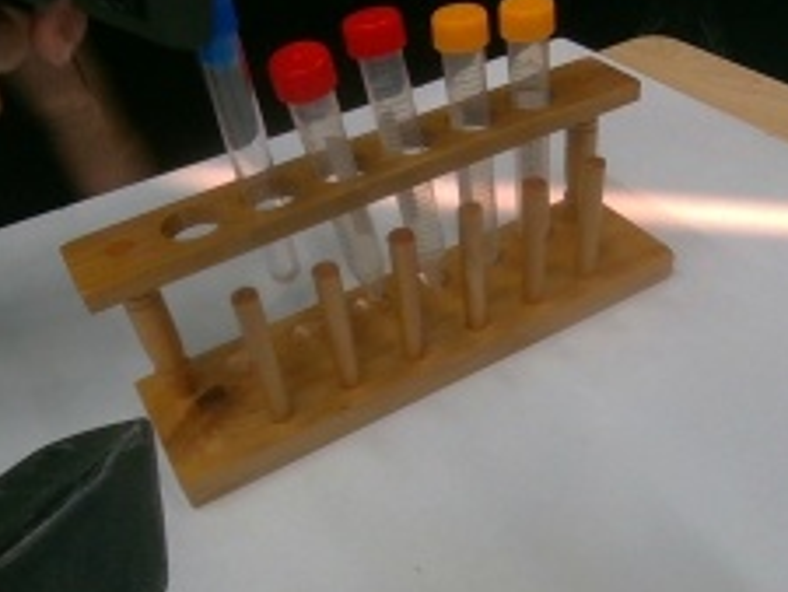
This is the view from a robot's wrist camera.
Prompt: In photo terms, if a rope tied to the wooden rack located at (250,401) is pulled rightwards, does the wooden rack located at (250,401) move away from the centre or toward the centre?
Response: toward the centre

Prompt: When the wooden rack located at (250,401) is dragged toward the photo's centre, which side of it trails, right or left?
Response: left

